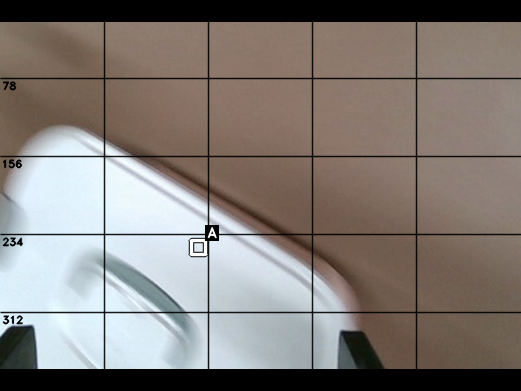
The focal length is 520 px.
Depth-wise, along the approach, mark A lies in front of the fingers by 8.4 inches.
